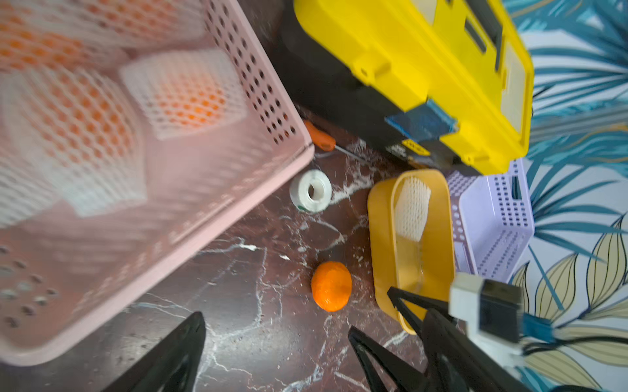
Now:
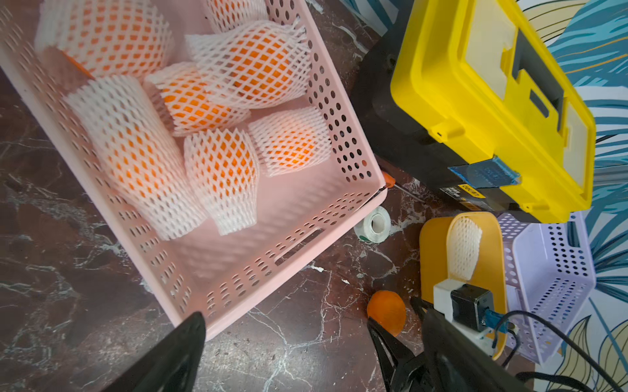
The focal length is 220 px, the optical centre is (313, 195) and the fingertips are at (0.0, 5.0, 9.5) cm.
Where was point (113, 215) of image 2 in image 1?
out of view
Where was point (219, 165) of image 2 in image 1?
[50, 118]
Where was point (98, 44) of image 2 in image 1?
out of view
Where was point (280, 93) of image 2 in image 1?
[156, 23]
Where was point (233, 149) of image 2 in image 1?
[75, 95]
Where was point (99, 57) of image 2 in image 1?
out of view
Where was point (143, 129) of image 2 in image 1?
out of view
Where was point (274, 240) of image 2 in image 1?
[183, 219]
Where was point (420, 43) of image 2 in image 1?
out of view
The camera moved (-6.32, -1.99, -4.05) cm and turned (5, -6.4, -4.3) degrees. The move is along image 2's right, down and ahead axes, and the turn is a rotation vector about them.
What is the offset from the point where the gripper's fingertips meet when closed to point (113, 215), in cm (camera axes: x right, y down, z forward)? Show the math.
Match in image 1: out of view, so can't triangulate
Depth by eye ≈ 16.3 cm
Right of the camera ≈ -14.8 cm
Down from the camera ≈ 1.3 cm
Offset = (right, down, depth) - fingertips = (-14.8, 1.3, 16.3) - (0.0, 5.0, 9.5) = (-14.8, -3.7, 6.8) cm
If I closed now, would that point be between the fingertips? no
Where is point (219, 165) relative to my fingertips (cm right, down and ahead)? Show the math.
Match in image 1: (50, 118)
Lens distortion: small
With the camera's turn undone = (50, 118) rotated by (-5, 6.4, 4.3) degrees = (113, 130)
Shift in x = 113 - 219 = -106 px
Pixels from centre = 113 - 313 = -200 px
Depth = (focal length * move right - pixels from centre * move ahead) / shift = (220 * (-6.32) - (-200) * (-4.05)) / (-106) = (-1390.4 - 810) / (-106) = -2200.4 / (-106) = 20.8 cm
Right of the camera = (x - centre x) * depth / focal length = (219 - 313) * 20.8 / 220 = -8.9 cm
Down from the camera = (y - centre y) * depth / focal length = (165 - 195) * 20.8 / 220 = -2.8 cm
Offset = (right, down, depth) - fingertips = (-8.9, -2.8, 20.8) - (0.0, 5.0, 9.5) = (-8.9, -7.8, 11.3) cm
If I closed now, would that point be between the fingertips? no
